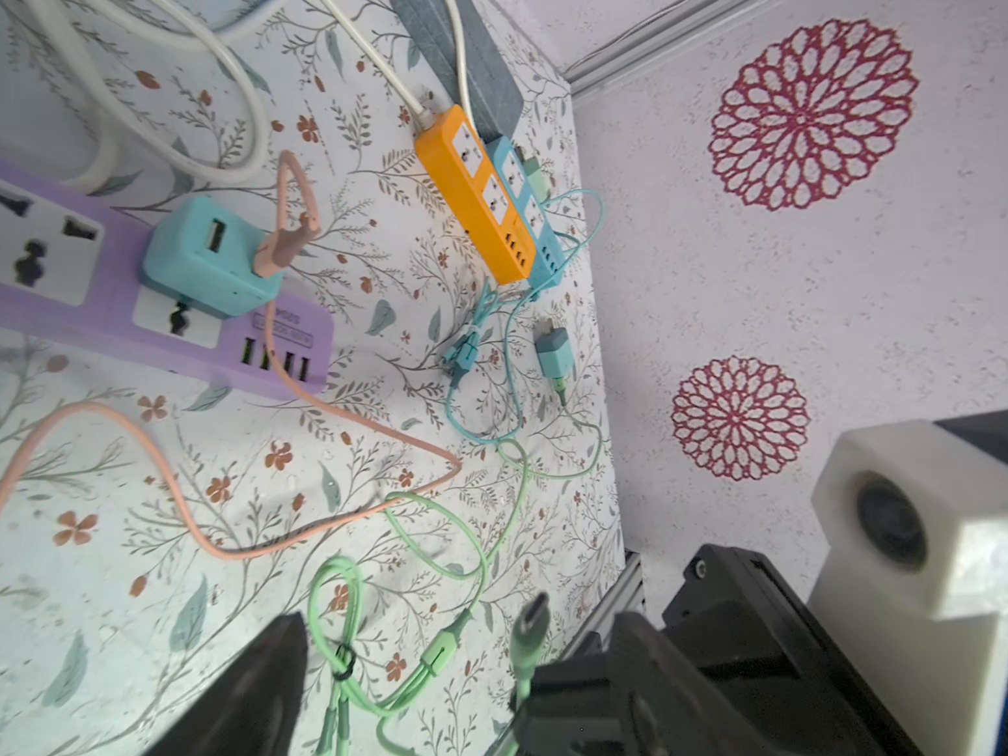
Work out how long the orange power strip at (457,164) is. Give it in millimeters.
151
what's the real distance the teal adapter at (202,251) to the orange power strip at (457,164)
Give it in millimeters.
245
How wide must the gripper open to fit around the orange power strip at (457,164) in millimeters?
52
